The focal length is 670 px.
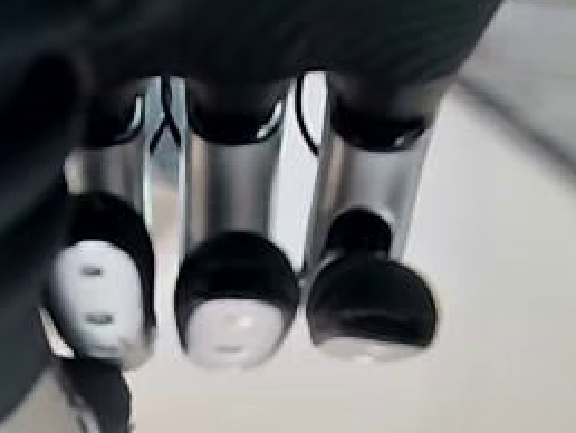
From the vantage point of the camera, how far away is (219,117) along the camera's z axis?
0.13 metres

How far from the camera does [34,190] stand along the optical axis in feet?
0.24

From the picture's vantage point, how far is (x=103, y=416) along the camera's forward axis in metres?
0.13

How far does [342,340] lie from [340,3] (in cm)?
6.0

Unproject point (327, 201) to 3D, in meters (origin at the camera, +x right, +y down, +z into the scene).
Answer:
(0.007, -0.002, 0.139)

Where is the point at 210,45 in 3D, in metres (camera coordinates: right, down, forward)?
(-0.009, -0.020, 0.085)

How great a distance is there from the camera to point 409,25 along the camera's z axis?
9.1cm

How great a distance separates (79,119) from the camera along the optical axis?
0.263 ft

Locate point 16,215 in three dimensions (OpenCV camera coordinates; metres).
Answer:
(-0.029, -0.001, 0.070)

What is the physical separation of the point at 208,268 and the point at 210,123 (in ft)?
0.09

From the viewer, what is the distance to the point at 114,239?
11.9 centimetres

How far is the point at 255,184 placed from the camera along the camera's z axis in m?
0.14

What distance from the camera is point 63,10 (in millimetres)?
68

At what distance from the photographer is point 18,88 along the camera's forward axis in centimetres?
7.1
